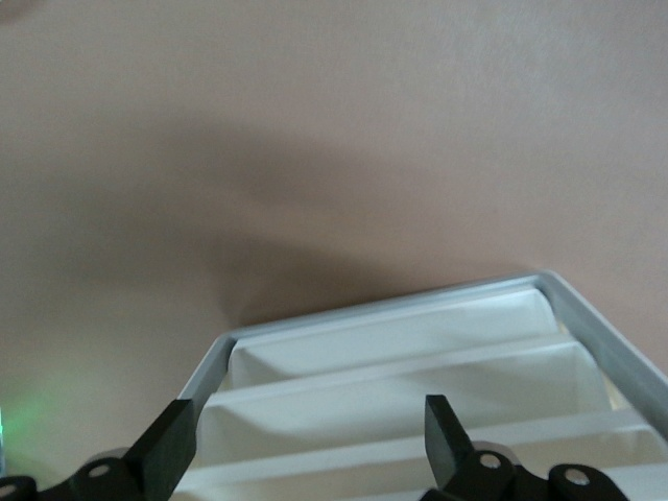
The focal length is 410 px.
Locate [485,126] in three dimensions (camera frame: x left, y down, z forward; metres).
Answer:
(-0.103, -0.089, 0.280)

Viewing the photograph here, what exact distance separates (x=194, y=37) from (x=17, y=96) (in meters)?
0.15

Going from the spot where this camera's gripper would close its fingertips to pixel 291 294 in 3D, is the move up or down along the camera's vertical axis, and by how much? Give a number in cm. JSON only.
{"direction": "up", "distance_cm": 2.8}

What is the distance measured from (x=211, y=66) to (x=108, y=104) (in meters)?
0.09

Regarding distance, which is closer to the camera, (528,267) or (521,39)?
(521,39)

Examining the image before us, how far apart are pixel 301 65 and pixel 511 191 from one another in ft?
0.58

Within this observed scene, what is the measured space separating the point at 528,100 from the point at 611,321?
0.19 meters

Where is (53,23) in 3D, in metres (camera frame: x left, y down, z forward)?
(0.199, -0.163, 0.282)

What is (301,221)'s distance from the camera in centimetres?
32.1

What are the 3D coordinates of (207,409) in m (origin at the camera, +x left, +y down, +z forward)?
(0.089, 0.106, 0.276)

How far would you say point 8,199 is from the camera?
0.34 metres

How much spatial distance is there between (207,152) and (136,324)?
0.18 meters

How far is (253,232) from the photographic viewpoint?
32.9 cm

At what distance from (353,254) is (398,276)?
41mm

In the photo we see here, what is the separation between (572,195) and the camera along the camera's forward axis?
0.29 meters

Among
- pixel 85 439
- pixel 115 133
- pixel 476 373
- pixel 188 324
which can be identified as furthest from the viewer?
pixel 85 439

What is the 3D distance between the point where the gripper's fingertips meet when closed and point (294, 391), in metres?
0.11

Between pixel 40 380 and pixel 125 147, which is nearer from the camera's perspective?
pixel 125 147

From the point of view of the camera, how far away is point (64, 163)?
321mm

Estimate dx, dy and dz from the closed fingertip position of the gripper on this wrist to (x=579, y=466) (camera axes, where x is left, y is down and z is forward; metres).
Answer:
(-0.070, -0.010, -0.065)

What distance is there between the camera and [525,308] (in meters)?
0.30

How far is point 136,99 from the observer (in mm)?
297

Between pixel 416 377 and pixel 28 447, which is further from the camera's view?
pixel 28 447

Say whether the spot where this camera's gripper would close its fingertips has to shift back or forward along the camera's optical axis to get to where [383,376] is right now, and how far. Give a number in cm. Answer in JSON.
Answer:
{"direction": "forward", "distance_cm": 9.6}

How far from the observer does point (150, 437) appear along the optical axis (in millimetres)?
122

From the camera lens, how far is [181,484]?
0.22 metres

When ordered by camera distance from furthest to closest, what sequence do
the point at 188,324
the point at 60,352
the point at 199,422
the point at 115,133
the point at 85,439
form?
the point at 85,439
the point at 60,352
the point at 188,324
the point at 115,133
the point at 199,422
